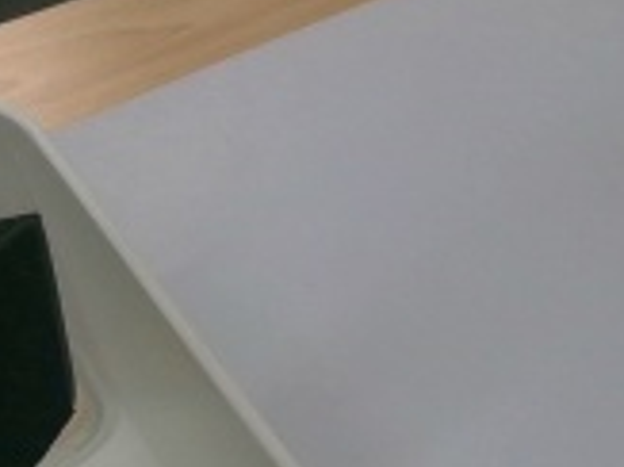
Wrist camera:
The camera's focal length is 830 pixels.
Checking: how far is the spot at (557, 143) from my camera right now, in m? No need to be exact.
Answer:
About 0.35 m.
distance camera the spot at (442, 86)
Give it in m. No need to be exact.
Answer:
About 0.37 m.
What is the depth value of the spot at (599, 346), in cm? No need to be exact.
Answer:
About 28 cm.
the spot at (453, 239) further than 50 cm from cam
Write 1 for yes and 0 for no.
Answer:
0
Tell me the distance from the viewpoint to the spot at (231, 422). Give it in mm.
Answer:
About 164 mm.
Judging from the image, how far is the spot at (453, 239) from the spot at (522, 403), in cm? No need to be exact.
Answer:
About 7 cm.
